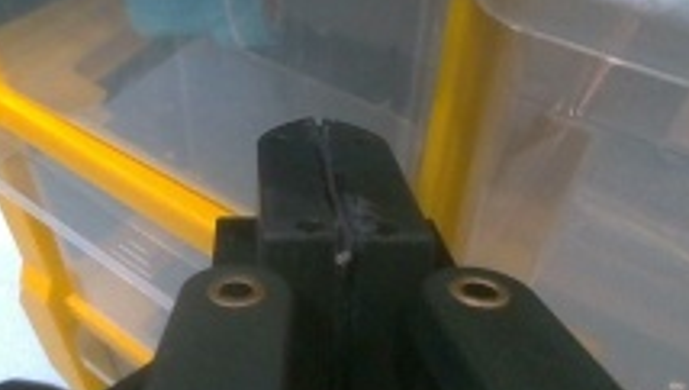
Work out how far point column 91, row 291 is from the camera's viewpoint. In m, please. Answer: Roughly 0.218 meters from the viewpoint.
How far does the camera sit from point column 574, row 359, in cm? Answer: Around 6.7 centimeters.
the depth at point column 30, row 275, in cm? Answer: That's 22.7 centimeters.
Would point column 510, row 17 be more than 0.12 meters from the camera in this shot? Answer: no
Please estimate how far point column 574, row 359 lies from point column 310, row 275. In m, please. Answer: That's roughly 0.028 meters.
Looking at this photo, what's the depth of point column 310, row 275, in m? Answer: It's about 0.081 meters away.
